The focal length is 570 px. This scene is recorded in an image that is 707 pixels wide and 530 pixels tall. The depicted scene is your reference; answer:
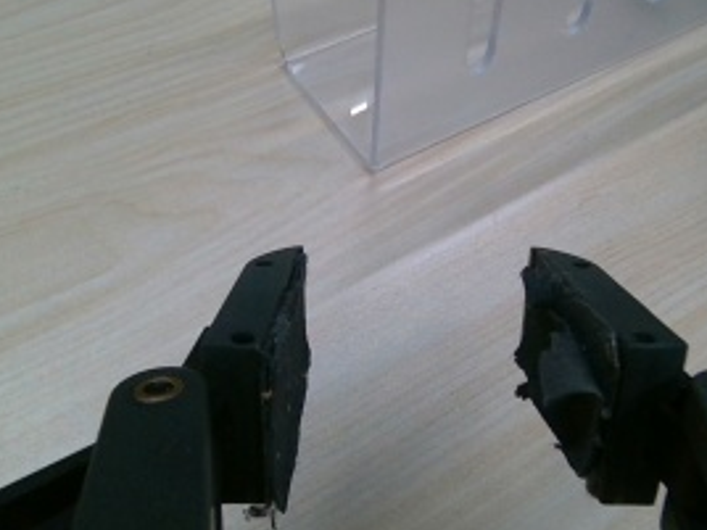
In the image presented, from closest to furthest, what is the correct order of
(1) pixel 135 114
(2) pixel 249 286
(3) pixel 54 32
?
1. (2) pixel 249 286
2. (1) pixel 135 114
3. (3) pixel 54 32

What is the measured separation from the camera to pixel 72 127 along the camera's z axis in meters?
0.205

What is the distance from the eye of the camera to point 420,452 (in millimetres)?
145

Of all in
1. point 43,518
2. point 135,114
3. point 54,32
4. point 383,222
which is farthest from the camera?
point 54,32

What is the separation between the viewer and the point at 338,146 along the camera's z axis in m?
0.201

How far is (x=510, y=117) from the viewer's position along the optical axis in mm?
208

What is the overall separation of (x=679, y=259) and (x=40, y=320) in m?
0.192

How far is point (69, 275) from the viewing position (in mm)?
172

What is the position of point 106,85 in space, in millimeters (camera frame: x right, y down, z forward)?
(-92, -67, 216)

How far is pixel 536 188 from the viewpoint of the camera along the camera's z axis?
19.1 cm

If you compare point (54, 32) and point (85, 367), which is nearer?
point (85, 367)

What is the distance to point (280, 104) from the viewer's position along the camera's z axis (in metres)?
0.212

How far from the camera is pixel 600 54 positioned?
21.1 cm

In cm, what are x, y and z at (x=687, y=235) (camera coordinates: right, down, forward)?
(10.8, -0.9, 18.1)

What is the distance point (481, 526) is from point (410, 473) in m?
0.021

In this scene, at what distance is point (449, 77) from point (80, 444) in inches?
5.66

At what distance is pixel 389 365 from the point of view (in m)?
0.157

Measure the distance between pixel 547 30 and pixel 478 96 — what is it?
0.094 ft

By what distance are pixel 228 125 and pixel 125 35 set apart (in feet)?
0.225

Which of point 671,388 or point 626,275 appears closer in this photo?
point 671,388

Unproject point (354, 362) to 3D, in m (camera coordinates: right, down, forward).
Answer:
(0.000, 0.027, 0.158)

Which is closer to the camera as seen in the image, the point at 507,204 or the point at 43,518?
the point at 43,518

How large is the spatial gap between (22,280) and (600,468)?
0.535 ft
